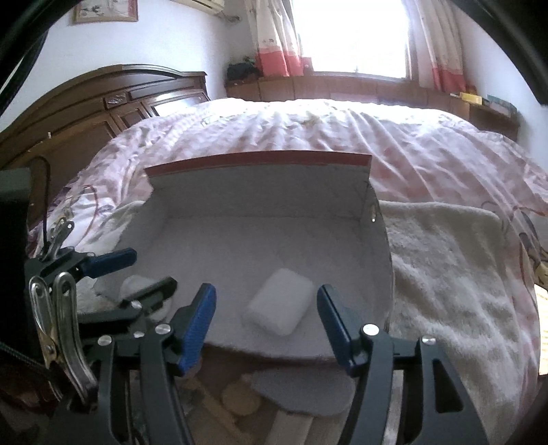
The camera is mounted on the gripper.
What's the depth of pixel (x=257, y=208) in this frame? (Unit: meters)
roughly 0.256 meters
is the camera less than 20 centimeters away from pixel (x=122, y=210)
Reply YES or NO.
NO
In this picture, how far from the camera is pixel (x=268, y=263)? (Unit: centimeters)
roughly 21.7 centimeters
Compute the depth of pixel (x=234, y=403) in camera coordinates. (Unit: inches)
roughly 4.8 inches
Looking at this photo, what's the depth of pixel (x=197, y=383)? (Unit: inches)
roughly 5.4 inches
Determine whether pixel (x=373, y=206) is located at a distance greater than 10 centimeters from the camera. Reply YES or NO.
YES
